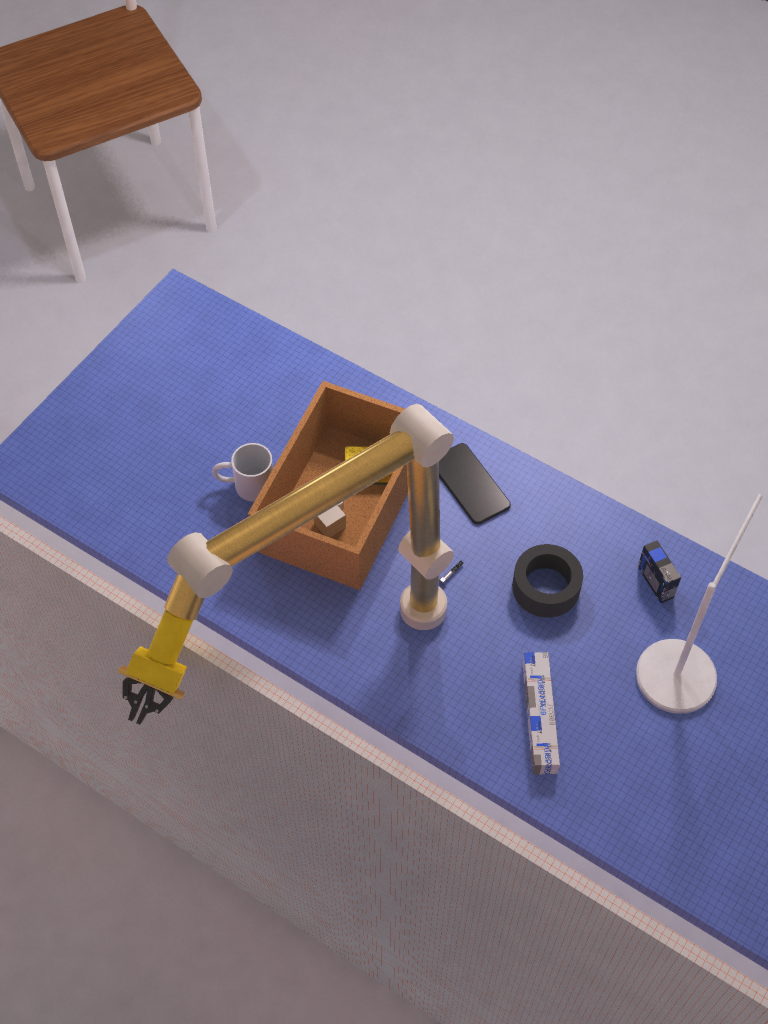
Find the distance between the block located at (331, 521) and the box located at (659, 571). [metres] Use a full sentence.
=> The block located at (331, 521) and the box located at (659, 571) are 0.56 meters apart.
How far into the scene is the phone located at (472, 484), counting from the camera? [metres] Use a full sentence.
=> The camera sees the phone located at (472, 484) at a depth of 2.50 meters.
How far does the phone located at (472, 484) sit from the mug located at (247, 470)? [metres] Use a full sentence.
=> Measured in 3D, the distance from the mug located at (247, 470) to the phone located at (472, 484) is 0.40 meters.
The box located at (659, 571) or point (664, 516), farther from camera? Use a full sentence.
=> Of the box located at (659, 571) and point (664, 516), the one sitting further away is point (664, 516).
